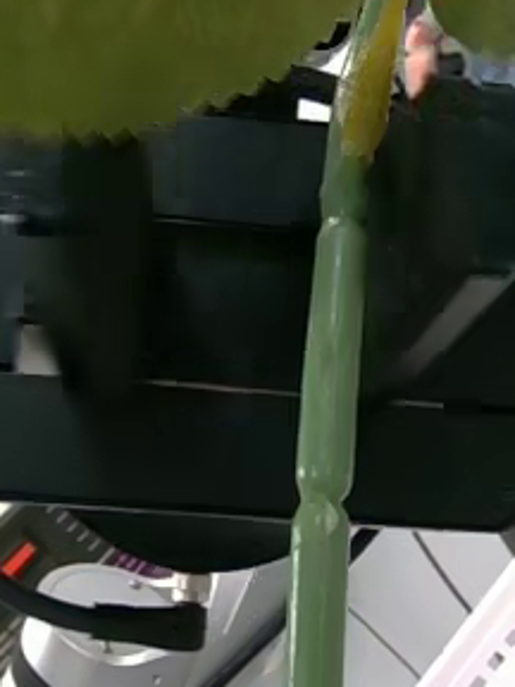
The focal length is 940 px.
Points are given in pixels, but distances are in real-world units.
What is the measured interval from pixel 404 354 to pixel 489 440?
23mm

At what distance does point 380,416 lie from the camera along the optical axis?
14.6 cm

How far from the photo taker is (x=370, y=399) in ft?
0.48

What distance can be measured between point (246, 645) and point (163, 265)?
20.4cm

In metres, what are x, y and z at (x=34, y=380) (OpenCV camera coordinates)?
(-0.033, 0.006, 0.141)

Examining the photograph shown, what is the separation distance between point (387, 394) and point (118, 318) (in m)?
0.04

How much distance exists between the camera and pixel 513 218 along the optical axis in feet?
0.39

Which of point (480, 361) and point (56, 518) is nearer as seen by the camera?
point (480, 361)

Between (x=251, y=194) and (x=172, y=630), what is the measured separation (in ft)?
0.39

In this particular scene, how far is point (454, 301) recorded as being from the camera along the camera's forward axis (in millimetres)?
121

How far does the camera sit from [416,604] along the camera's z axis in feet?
7.53

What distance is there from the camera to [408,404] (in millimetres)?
147

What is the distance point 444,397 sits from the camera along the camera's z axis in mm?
148

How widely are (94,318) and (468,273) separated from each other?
0.169 feet

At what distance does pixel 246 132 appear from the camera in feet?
0.50

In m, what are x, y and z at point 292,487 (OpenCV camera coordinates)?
(0.005, 0.022, 0.142)

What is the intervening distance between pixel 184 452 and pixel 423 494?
0.04 meters

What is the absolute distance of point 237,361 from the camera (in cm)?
14.4

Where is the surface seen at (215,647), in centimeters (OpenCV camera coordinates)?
(-1.4, 10.2, 31.3)
